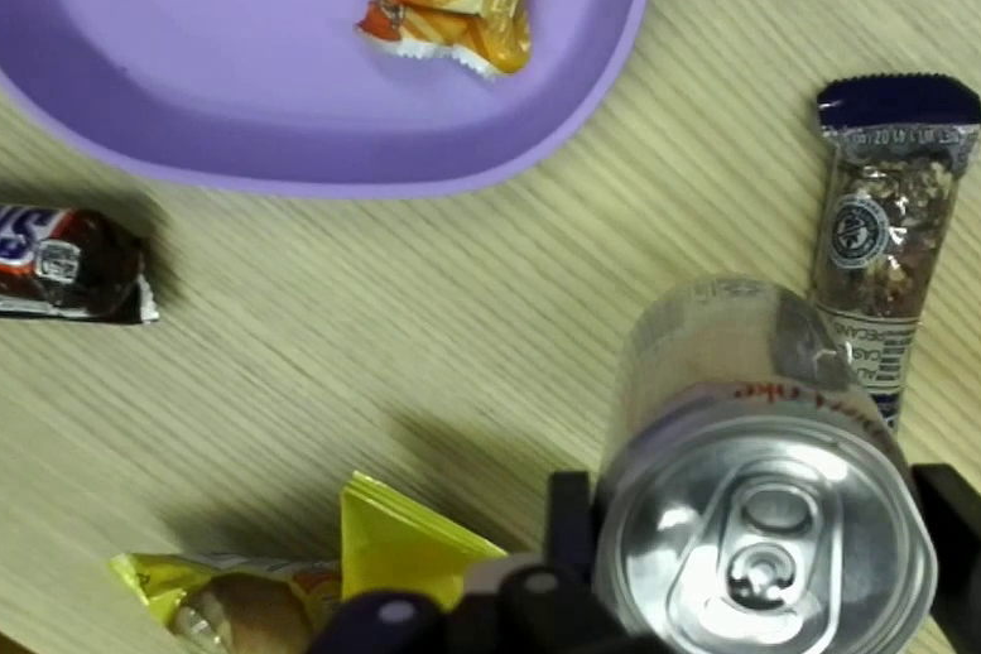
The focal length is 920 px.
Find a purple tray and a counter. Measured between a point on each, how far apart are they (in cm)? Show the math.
Purple tray: at (197, 67), depth ≈ 26.4 cm
Counter: at (270, 394), depth ≈ 30.4 cm
Offset across the image ≈ 9.3 cm
Depth offset = 30.4 − 26.4 = 4.0 cm
Distance = √(offset across the image² + depth offset²) = √(9.3² + 4.0²) = 10.1 cm
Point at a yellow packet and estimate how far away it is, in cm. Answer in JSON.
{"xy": [270, 607], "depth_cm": 27.7}
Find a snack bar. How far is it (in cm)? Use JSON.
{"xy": [890, 236], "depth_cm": 25.8}
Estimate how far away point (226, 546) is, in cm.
32.7
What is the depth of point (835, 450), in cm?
14.0
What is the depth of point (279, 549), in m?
0.327
